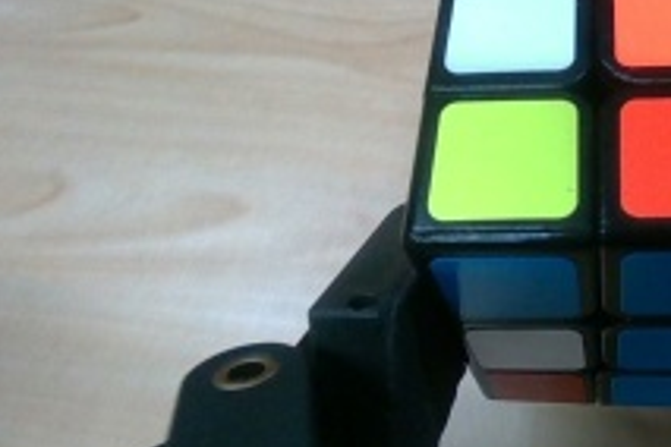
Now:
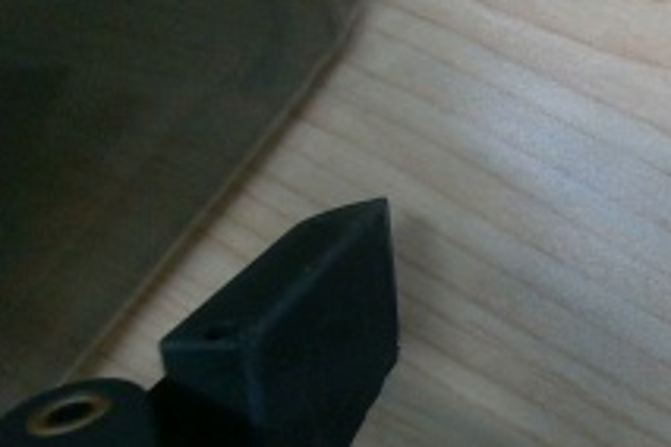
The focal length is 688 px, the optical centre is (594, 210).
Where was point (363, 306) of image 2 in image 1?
on the gripper
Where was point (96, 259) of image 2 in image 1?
out of view
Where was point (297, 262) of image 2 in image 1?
on the gripper
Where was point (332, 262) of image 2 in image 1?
on the gripper
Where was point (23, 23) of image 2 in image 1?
out of view
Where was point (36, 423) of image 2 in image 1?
on the gripper
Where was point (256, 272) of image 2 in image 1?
on the gripper
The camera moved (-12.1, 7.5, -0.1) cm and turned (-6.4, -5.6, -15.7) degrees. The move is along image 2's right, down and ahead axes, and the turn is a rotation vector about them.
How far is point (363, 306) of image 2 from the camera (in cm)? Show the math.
Match in image 1: it moves with the camera, so can't triangulate
Depth by eye ≈ 8.0 cm
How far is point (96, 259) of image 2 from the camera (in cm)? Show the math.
Match in image 1: out of view, so can't triangulate
Depth by eye ≈ 10.8 cm
